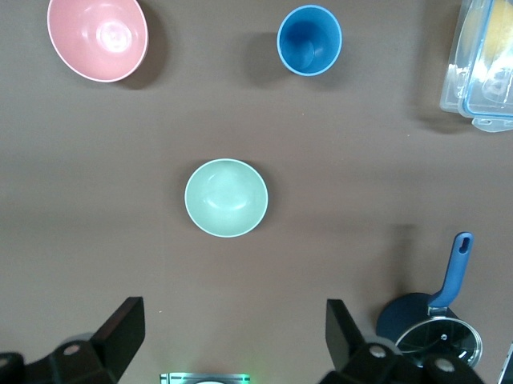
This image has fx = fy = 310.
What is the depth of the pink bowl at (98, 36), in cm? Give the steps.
Real size ~ 13.3 cm
Edges: (51, 41), (147, 41)
Size in the image = 147 - 51 = 96 px
Depth = focal length * real size / size in the image = 310 * 13.3 / 96 = 42.9 cm
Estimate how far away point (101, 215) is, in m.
0.564
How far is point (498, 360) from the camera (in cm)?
69.3
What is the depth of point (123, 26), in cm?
45.9
